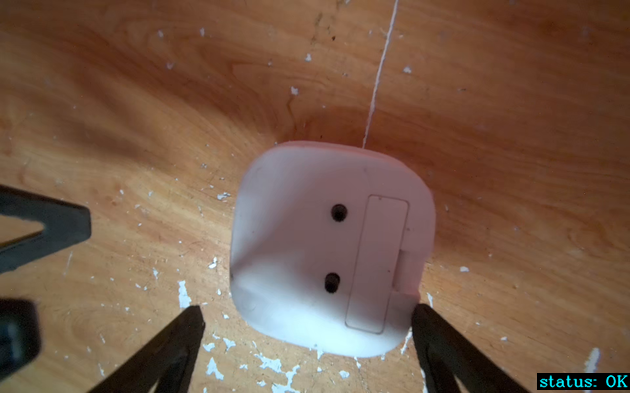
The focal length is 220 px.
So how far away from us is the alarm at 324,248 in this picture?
0.096 metres

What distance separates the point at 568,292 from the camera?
0.126 metres

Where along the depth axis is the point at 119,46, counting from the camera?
0.140 metres

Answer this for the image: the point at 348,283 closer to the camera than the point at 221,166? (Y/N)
Y

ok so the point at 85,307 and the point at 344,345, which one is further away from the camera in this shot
The point at 85,307

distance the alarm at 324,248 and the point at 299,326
0.036 metres

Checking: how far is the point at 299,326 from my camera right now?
0.101 metres

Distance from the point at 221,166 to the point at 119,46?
0.095 metres

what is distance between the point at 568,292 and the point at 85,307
0.323 metres

